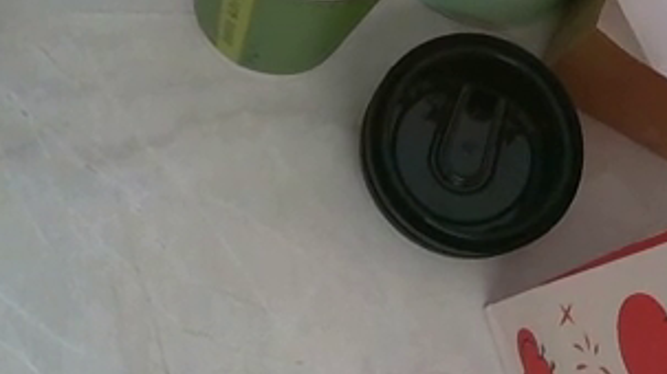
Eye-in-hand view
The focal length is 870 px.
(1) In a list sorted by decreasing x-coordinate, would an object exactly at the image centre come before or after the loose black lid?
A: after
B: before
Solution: A
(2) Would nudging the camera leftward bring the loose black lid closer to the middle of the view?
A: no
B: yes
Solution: A
